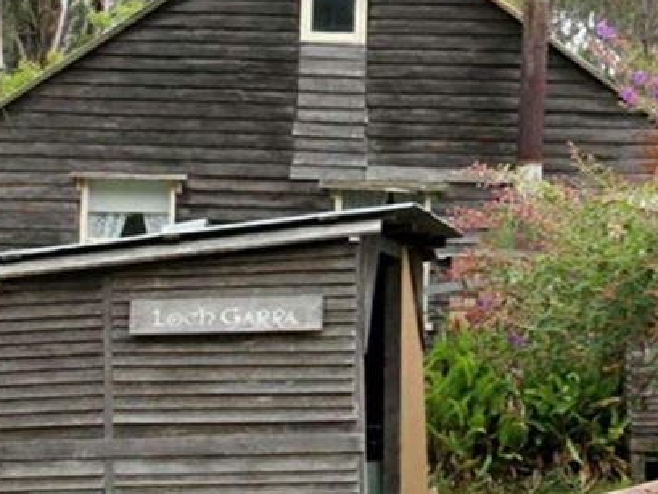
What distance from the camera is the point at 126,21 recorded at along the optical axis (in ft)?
68.7

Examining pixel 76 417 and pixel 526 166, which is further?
pixel 526 166

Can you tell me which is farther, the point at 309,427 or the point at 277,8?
the point at 277,8

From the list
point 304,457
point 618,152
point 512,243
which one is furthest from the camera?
point 618,152

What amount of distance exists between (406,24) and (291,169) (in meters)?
2.19

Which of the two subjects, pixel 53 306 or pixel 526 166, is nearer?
pixel 53 306

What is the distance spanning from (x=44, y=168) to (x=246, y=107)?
2489 mm

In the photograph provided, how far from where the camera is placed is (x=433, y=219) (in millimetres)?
12178

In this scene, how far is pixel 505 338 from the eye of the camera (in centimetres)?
1260

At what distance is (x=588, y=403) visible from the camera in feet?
59.8

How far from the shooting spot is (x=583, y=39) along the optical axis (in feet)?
140

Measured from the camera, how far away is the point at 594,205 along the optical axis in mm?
11592

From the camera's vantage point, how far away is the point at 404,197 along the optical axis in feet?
69.0

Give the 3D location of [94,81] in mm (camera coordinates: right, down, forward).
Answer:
(-2777, -1959, 21088)

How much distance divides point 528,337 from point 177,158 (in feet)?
31.6

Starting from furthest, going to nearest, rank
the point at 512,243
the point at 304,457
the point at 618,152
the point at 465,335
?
the point at 618,152 > the point at 465,335 > the point at 512,243 > the point at 304,457

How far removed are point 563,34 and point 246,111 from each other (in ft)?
75.9

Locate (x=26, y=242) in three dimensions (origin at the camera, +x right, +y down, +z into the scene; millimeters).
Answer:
(-3525, -57, 20817)

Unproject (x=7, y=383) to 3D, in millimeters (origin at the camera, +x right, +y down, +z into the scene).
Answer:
(-1995, 848, 11083)

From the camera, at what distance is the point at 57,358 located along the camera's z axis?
36.3 ft

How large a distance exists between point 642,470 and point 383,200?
501 cm

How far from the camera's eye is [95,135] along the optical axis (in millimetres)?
21031

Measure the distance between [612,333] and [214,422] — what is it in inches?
103
